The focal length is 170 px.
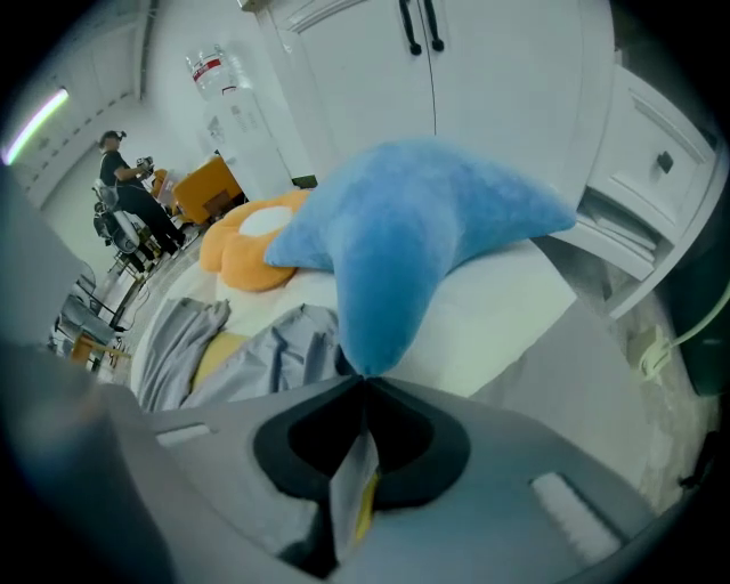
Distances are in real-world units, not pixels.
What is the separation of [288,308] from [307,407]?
0.618ft

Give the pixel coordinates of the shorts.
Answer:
(262, 354)

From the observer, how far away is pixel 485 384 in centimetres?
12.0

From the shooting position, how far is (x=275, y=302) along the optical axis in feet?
0.82

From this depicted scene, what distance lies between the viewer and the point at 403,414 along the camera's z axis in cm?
7.2

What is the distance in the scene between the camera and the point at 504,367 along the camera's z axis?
121 millimetres

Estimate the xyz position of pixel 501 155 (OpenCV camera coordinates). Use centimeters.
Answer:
(22.5, -22.6, 19.5)

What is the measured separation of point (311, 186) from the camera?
108.8 centimetres

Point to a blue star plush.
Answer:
[400,228]

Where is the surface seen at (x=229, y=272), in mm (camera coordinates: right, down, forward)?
(-215, -32, 230)

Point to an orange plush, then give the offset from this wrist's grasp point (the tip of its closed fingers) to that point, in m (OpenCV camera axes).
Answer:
[246, 245], offset (-0.188, -0.129, 0.140)

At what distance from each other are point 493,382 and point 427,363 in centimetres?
6.2

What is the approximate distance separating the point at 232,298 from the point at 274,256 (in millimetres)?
140

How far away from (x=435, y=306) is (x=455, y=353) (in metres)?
0.05

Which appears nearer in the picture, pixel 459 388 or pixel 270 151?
pixel 459 388

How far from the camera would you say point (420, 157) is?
0.10 meters

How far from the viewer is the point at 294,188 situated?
1137 mm

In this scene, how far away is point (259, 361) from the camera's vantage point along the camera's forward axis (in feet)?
0.53

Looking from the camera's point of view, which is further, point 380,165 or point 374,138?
point 374,138
